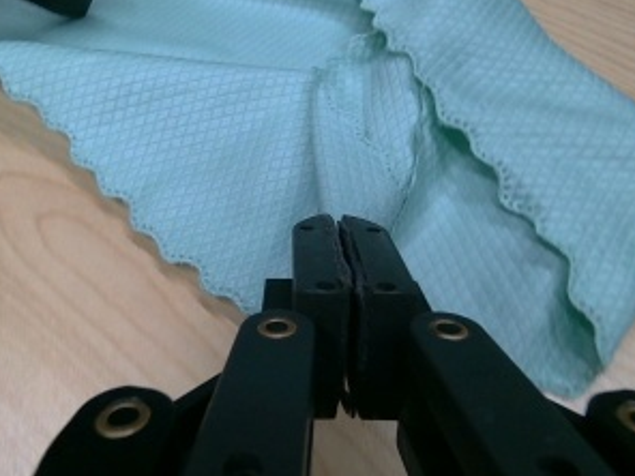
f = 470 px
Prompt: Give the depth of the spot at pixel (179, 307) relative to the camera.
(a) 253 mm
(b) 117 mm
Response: b

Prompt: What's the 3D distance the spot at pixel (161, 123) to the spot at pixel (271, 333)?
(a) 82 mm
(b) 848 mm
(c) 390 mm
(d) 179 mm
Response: a

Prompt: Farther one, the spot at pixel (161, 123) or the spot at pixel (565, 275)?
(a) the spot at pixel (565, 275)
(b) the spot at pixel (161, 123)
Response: b

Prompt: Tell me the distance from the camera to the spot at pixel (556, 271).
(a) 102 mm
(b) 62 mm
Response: a

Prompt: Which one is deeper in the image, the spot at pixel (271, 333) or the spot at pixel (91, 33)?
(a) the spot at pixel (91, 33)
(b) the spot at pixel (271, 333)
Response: a

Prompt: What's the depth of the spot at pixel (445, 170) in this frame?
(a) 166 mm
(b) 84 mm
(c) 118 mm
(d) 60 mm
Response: c

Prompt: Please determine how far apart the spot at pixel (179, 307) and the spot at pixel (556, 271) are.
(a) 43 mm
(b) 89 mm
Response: b

